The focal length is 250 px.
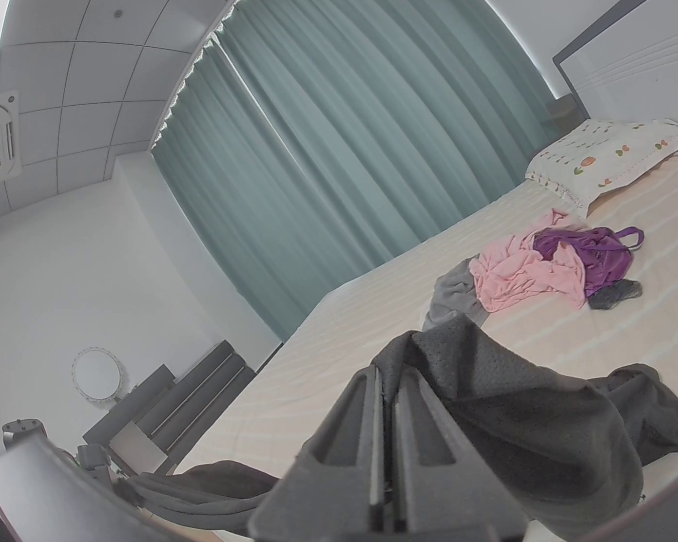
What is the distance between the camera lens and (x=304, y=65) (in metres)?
1.437

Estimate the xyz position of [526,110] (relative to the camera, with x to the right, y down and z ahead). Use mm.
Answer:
(1097, -941, 1050)

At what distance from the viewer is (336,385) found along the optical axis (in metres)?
0.699

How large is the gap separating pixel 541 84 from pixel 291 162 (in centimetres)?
181.3

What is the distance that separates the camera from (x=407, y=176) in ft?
5.012

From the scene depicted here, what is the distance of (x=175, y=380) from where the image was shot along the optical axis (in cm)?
215.7

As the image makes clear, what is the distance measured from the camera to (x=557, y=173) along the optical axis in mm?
624

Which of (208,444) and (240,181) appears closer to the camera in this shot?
(208,444)

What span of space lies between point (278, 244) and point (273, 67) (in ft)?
4.808

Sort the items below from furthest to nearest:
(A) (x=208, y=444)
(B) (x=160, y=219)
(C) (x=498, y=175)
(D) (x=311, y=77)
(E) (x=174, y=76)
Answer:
(B) (x=160, y=219) > (E) (x=174, y=76) > (D) (x=311, y=77) > (C) (x=498, y=175) > (A) (x=208, y=444)

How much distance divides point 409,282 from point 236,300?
230.9 centimetres

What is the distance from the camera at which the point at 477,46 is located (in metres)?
0.982

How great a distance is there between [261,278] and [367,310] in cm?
180.3

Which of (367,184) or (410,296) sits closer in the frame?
(410,296)

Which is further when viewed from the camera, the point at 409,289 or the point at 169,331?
the point at 169,331

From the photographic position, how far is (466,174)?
1366 millimetres

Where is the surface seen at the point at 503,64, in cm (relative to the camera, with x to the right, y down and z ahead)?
(93.0, -120.3, 97.5)

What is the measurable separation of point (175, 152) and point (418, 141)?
255.0 cm

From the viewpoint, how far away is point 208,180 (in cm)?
230.1

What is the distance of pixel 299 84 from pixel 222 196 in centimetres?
128.9

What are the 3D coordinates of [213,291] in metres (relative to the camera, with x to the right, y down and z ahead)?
(-1.353, 0.244, 2.651)

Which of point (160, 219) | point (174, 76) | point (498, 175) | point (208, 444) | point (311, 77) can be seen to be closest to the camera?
point (208, 444)

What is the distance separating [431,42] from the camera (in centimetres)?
107.5
